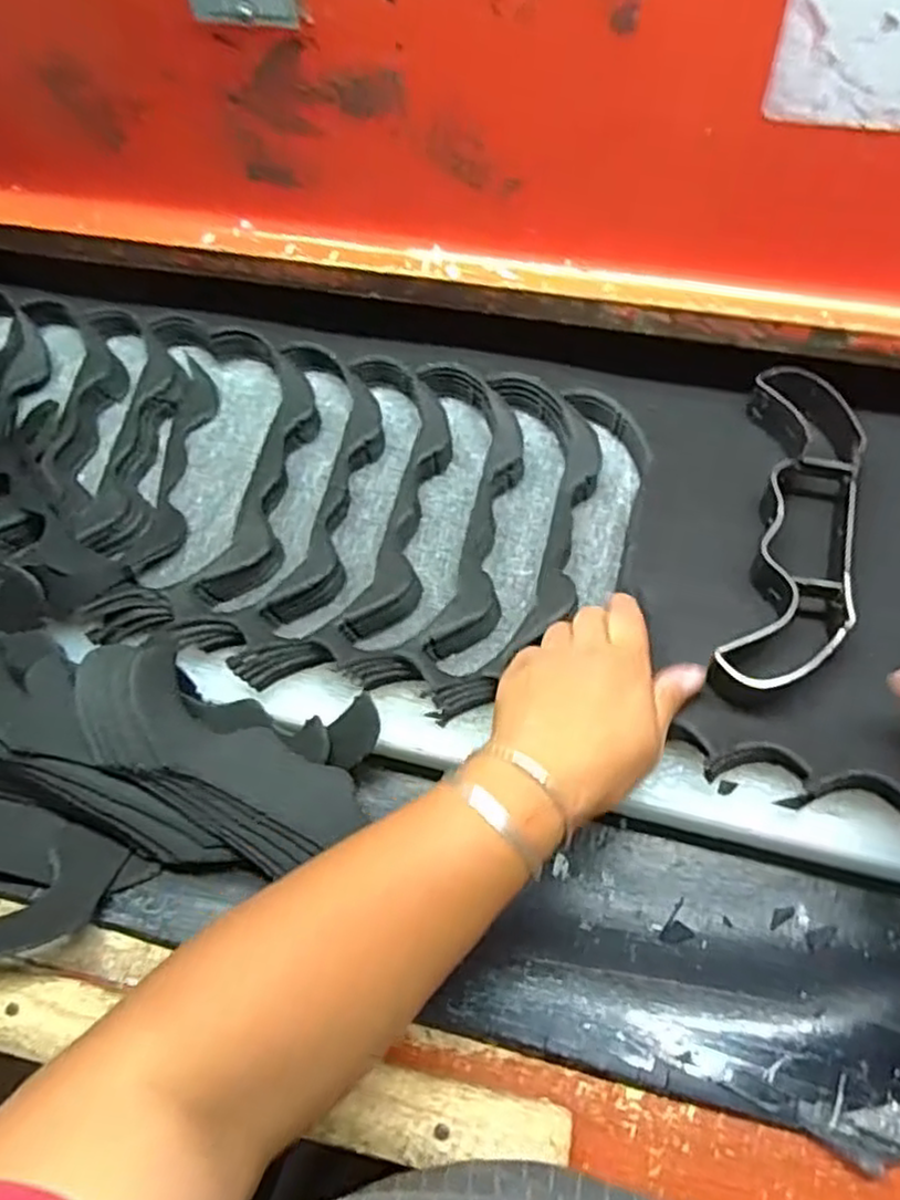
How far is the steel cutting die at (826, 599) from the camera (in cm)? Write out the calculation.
Endpoints: (816, 373), (767, 694)
Actual size: about 19.8 cm
Apparent size = sqrt((816 - 767)^2 + (694 - 373)^2) = 325 px
Focal length: about 770 px
Distance = focal length * actual size / apparent size = 770 * 19.8 / 325 = 46.9 cm
